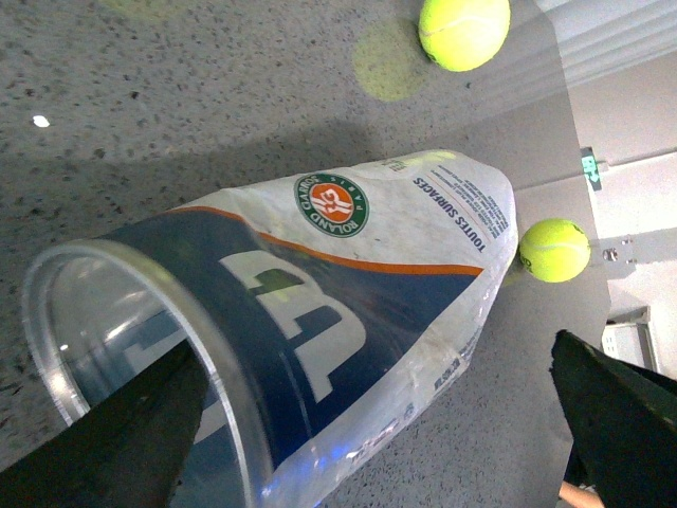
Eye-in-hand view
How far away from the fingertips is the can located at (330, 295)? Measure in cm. 1.9cm
